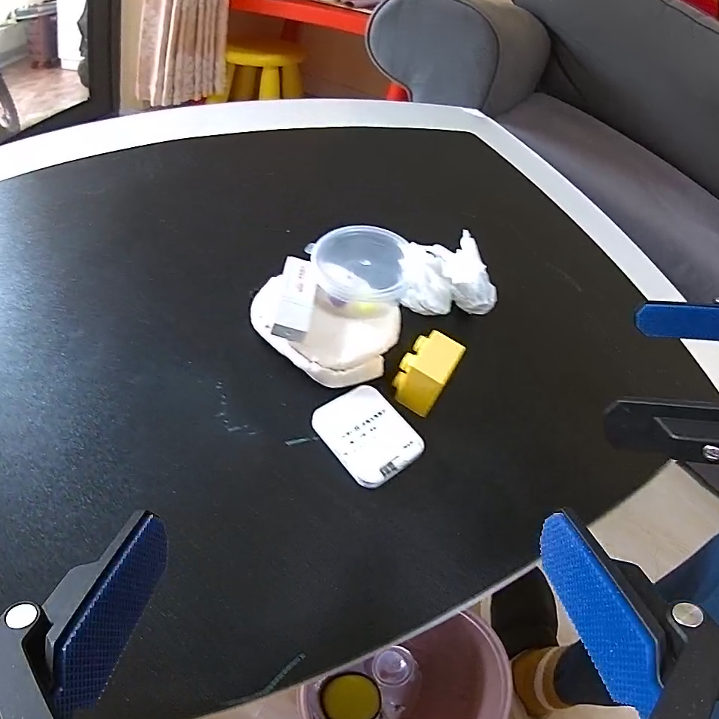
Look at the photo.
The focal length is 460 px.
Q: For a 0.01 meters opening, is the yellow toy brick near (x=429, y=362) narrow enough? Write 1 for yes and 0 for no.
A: 0
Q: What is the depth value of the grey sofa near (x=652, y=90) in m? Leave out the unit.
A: 0.743
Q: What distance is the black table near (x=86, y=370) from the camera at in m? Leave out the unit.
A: 0.221
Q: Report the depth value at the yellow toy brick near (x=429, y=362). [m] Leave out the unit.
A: 0.228
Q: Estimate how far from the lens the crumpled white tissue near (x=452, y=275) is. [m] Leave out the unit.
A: 0.261
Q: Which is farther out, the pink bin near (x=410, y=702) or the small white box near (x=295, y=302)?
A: pink bin
